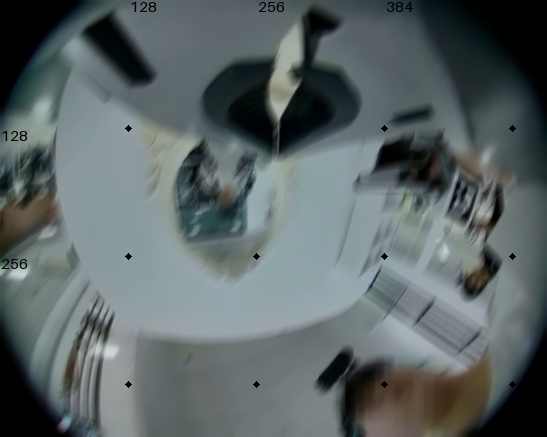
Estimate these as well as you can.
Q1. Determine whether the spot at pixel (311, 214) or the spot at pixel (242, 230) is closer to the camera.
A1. spot at pixel (242, 230)

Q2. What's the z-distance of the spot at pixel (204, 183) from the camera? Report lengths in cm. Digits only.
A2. 46.2

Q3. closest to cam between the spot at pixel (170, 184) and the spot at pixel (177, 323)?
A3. spot at pixel (170, 184)

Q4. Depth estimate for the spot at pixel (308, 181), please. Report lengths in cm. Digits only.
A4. 67.3

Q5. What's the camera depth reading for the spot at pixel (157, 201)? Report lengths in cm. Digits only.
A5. 36.0

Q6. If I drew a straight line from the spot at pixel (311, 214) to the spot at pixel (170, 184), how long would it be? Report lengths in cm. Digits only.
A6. 71.1

